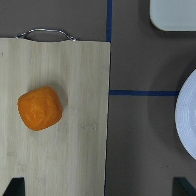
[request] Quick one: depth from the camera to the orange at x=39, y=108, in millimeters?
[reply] 382
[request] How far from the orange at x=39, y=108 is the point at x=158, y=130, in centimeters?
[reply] 24.2
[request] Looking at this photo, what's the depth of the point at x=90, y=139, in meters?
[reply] 0.468
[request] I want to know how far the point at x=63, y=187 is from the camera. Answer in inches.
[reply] 18.5
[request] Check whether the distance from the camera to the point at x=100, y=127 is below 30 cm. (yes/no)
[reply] no
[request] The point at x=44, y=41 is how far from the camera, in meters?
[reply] 0.451
